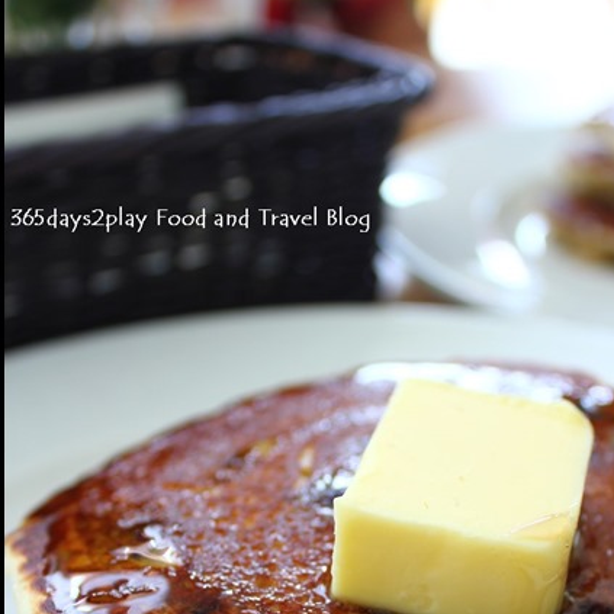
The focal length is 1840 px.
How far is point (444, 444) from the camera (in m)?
0.284
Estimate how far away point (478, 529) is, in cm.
26.8
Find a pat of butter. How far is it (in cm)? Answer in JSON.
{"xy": [463, 510], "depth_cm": 27.1}
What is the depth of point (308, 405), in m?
0.332
